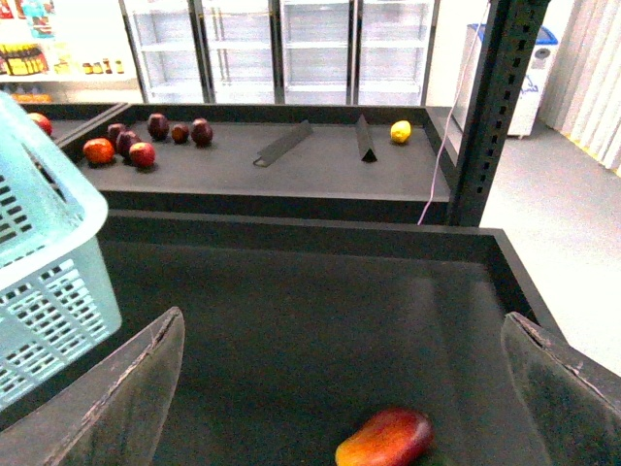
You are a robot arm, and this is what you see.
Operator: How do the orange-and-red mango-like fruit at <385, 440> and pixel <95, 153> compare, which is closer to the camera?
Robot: the orange-and-red mango-like fruit at <385, 440>
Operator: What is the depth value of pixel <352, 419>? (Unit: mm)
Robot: roughly 503 mm
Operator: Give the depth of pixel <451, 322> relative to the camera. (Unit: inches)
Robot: roughly 25.7 in
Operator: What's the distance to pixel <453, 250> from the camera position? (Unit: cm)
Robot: roughly 78.3 cm
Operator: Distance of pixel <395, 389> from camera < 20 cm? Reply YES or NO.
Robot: NO
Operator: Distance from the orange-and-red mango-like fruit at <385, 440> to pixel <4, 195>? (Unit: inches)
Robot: roughly 19.9 in
